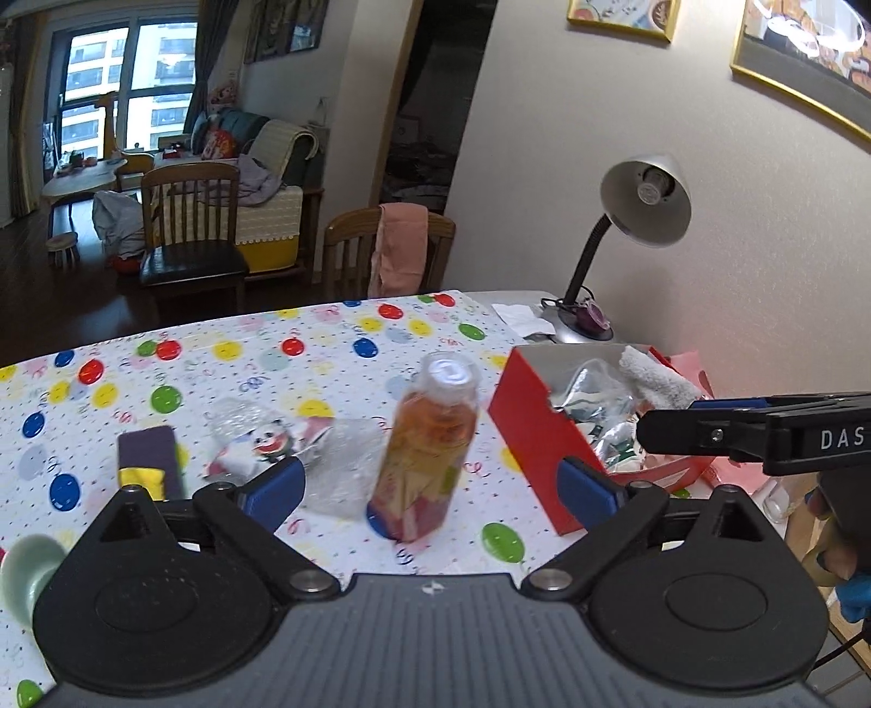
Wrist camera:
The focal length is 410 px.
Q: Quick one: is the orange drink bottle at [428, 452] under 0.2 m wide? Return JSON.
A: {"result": true}
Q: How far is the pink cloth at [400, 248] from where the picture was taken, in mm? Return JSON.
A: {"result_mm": 1195}
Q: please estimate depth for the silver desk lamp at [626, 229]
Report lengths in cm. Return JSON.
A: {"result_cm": 56}
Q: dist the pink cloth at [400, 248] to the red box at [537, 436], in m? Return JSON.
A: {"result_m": 0.89}
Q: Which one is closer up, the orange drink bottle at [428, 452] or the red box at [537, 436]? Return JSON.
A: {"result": "orange drink bottle"}
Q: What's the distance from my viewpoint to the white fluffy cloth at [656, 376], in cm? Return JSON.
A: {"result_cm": 50}
